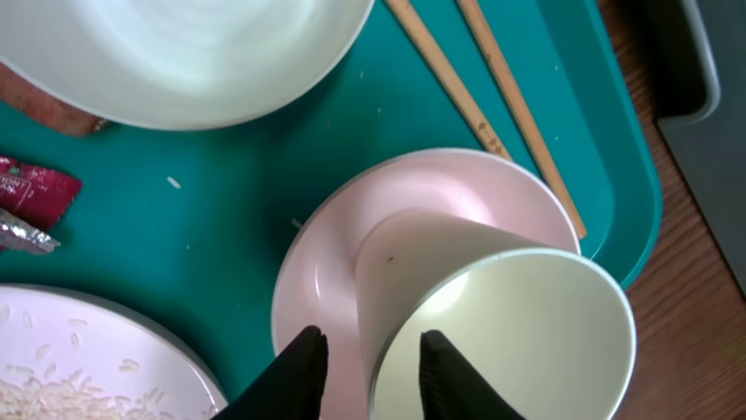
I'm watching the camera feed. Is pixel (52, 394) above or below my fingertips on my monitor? below
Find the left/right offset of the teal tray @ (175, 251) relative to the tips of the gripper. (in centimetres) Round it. 8 cm to the left
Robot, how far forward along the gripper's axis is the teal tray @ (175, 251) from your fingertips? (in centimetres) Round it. 7 cm
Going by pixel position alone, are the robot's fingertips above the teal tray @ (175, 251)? no
